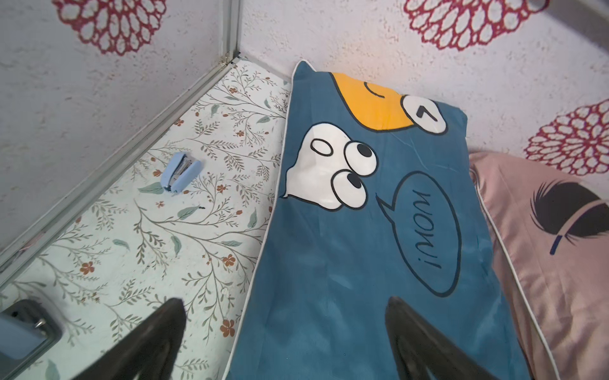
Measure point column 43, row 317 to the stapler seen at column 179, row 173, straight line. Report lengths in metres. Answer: approximately 0.194 m
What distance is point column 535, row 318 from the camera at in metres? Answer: approximately 0.294 m
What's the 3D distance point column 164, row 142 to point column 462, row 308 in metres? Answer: approximately 0.480 m
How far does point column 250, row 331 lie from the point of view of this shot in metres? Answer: approximately 0.209 m
